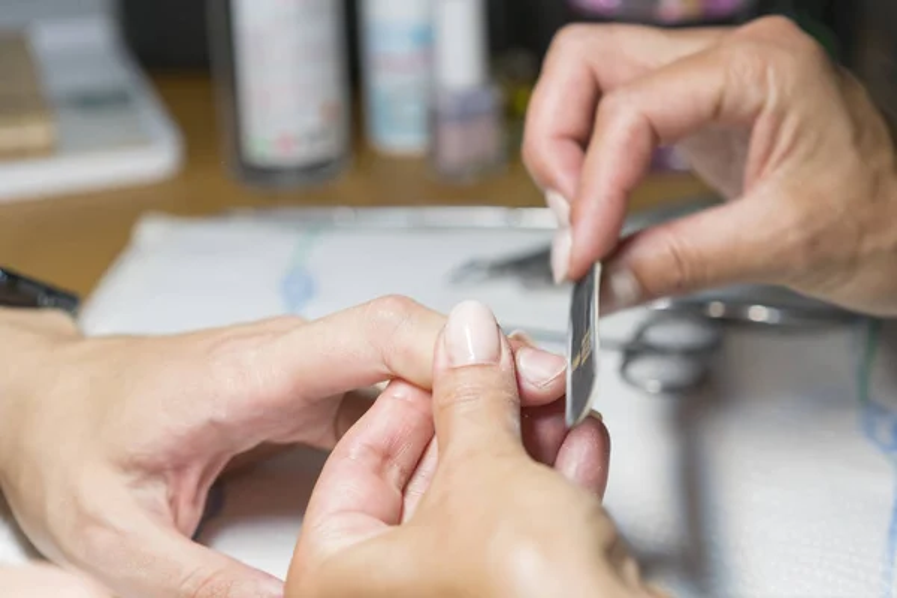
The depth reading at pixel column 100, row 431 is 49.5 cm.
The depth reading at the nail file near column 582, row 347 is 47.5 cm.
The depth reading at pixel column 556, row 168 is 58.3 cm.
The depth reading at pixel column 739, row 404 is 59.1 cm.
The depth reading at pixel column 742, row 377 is 60.7 cm.
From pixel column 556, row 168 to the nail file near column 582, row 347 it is 12.1 cm.
